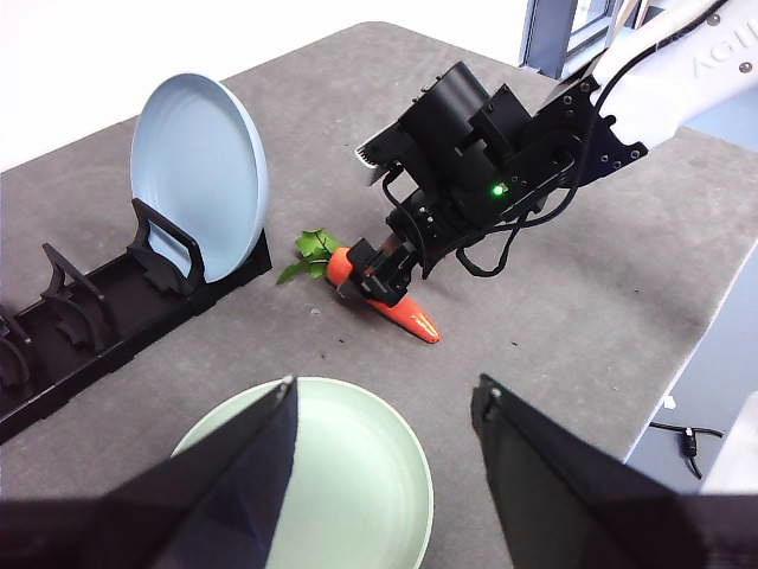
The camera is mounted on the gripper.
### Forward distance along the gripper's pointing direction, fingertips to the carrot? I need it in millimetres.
~360 millimeters.

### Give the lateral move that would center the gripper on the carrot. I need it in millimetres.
18 millimeters right.

